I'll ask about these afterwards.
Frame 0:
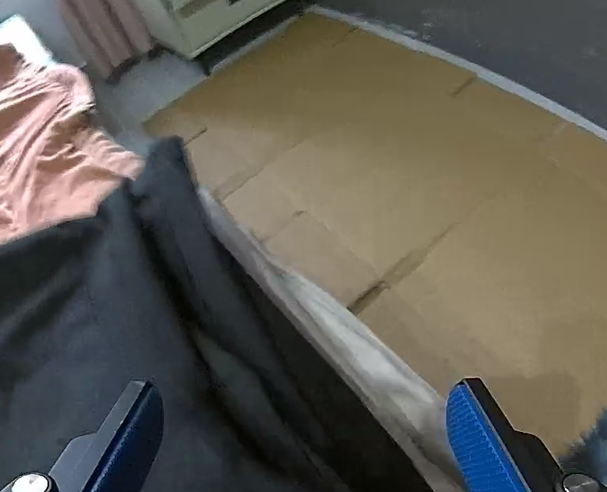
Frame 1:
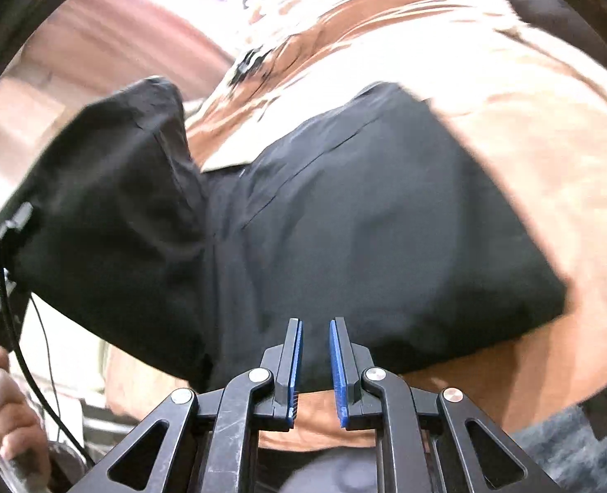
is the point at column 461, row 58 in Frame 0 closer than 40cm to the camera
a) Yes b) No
b
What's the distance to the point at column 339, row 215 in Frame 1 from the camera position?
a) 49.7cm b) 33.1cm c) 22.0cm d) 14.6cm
c
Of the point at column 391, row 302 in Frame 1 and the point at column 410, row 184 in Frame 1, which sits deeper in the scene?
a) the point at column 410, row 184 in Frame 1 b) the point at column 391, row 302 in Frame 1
a
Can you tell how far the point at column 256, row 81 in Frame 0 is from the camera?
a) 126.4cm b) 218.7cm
a
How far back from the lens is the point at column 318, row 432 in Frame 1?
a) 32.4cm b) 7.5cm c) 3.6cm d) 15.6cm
d
